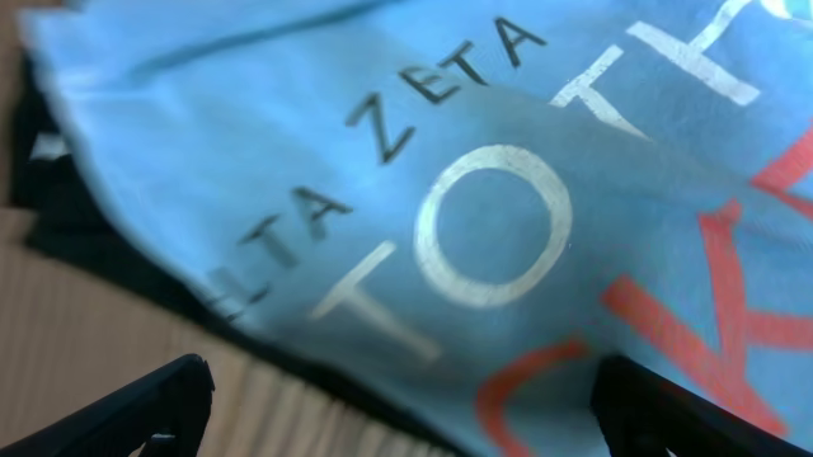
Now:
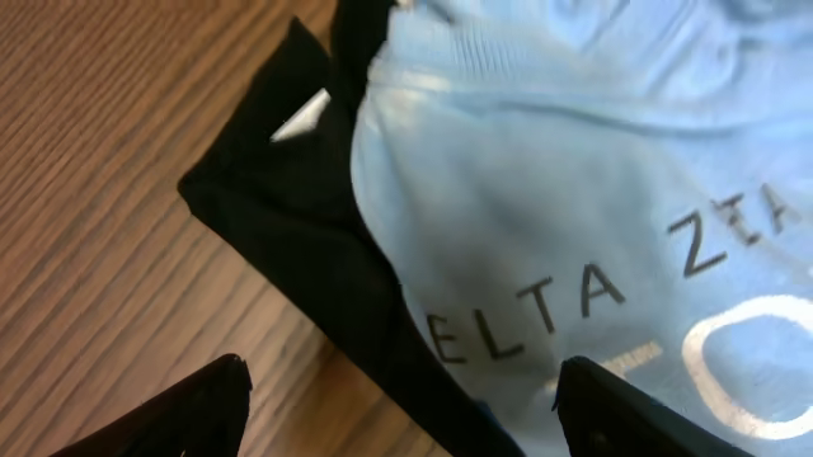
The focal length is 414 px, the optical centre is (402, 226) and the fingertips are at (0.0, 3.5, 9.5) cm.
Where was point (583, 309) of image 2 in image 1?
[314, 232]
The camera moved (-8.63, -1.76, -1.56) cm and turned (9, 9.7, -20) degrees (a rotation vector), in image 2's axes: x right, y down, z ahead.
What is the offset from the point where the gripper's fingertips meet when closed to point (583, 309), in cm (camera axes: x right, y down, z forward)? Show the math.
Same point in image 1: (314, 232)
Lens distortion: small
Corrected for the turn = (314, 232) rotated by (-9, -9.7, 20) degrees = (229, 253)
Shift in x = 229 − 583 = -354 px
Pixels from centre = 229 − 402 = -173 px
Depth = (focal length × move right − pixels from centre × move ahead) / shift = (414 × (-8.63) − (-173) × (-1.56)) / (-354) = (-3572.82 − 269.88) / (-354) = -3842.7 / (-354) = 10.9 cm
Right of the camera = (x − centre x) × depth / focal length = (583 − 402) × 10.9 / 414 = 4.8 cm
Down from the camera = (y − centre y) × depth / focal length = (309 − 226) × 10.9 / 414 = 2.2 cm
From the fingertips = (right, down, depth) − fingertips = (4.8, 2.2, 10.9) − (0.0, 3.5, 9.5) = (4.8, -1.3, 1.4) cm
Between the fingers? no
